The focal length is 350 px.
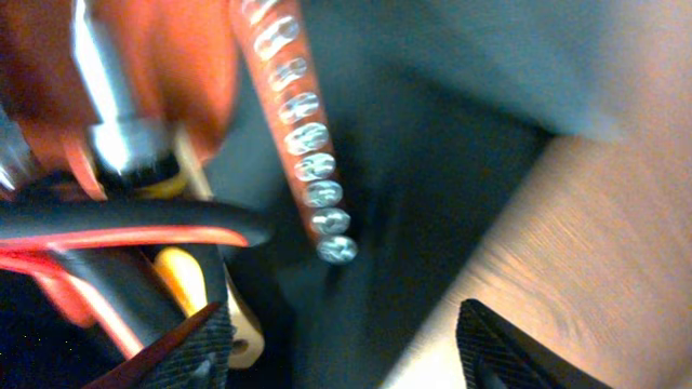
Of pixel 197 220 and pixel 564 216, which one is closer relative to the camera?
pixel 197 220

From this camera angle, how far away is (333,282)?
0.184 meters

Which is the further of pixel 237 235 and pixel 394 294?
pixel 394 294

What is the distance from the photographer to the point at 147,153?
0.355ft

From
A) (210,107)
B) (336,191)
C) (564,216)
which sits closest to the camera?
(210,107)

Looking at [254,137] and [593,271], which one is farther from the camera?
[593,271]

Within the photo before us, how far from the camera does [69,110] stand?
0.115 meters

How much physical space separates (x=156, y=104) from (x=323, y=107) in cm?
6.8

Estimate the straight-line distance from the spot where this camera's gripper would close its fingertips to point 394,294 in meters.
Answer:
0.056

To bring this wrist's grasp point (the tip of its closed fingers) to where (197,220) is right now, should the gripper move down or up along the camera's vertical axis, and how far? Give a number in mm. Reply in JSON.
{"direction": "up", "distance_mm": 26}

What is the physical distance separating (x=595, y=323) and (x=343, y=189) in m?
0.337

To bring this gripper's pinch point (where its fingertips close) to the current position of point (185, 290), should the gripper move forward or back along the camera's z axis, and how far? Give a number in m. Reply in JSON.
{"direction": "forward", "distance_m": 0.021}

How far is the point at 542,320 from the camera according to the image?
31.3 cm

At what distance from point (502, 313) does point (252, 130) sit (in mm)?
247

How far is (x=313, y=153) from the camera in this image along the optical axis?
0.483ft

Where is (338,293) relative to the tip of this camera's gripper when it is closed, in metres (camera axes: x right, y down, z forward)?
(-0.003, 0.015, 0.081)

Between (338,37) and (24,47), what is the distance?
4.20 inches

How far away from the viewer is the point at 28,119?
4.24 inches

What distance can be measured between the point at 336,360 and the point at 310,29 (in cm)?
14.4

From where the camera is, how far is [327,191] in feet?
0.513

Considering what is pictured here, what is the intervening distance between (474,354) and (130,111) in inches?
4.64

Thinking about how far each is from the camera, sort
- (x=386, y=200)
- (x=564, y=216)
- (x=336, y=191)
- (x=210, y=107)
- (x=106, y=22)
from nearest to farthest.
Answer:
(x=106, y=22) → (x=210, y=107) → (x=336, y=191) → (x=386, y=200) → (x=564, y=216)

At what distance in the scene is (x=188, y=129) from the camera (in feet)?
0.434

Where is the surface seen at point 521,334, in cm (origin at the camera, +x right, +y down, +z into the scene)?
(3.6, 2.9, 7.2)

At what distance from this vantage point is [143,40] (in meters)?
0.119

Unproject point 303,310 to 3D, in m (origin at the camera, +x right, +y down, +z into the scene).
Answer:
(-0.024, 0.063, 0.193)

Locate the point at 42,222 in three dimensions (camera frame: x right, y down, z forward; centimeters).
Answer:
(-7.6, 0.7, 8.7)
